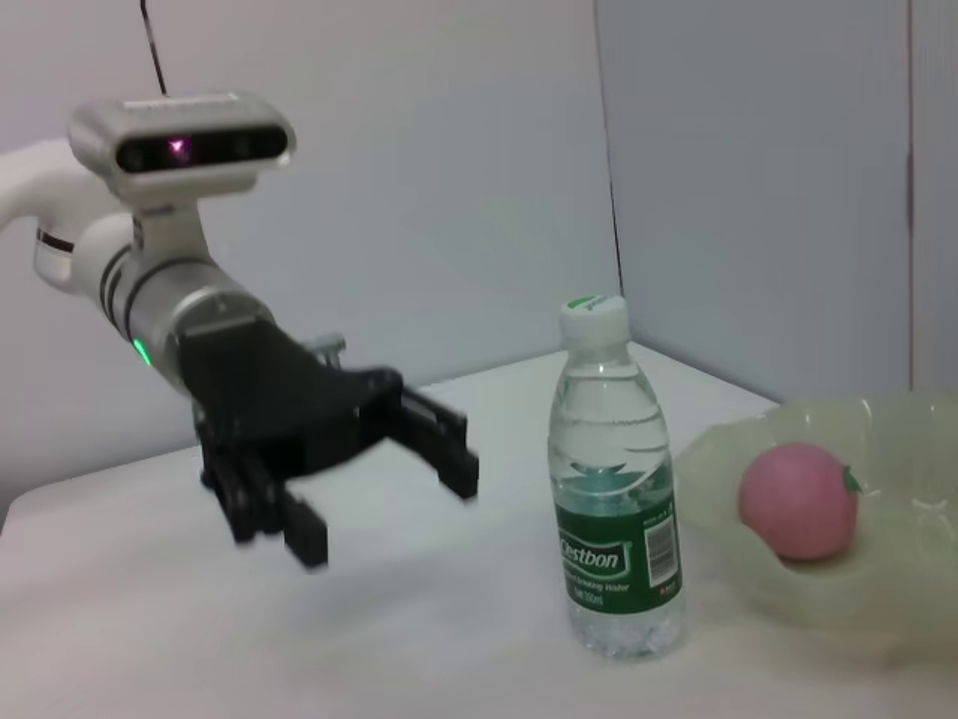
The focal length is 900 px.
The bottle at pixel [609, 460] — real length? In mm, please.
182 mm
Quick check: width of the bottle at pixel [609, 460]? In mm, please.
56 mm
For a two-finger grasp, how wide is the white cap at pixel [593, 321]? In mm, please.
31 mm
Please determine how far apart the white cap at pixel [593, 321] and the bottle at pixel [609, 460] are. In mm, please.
66 mm
